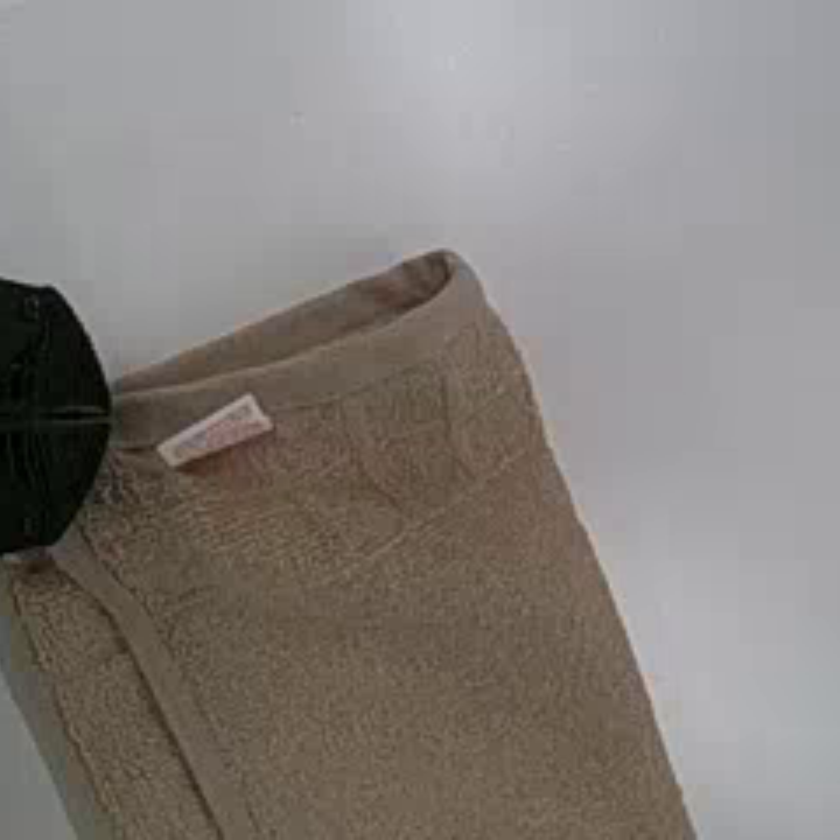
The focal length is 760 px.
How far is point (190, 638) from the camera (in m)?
0.22
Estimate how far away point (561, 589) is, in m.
0.25
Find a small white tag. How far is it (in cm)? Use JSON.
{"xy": [215, 432], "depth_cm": 20.0}
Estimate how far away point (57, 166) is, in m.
0.20
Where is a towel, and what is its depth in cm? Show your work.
Pixel: (372, 593)
Opposite edges: (42, 745), (585, 537)
Apparent size = sqrt((585 - 42)^2 + (745 - 537)^2) = 581 px
Actual size ≈ 17.2 cm
Distance = focal length * actual size / apparent size = 760 * 17.2 / 581 = 22.5 cm
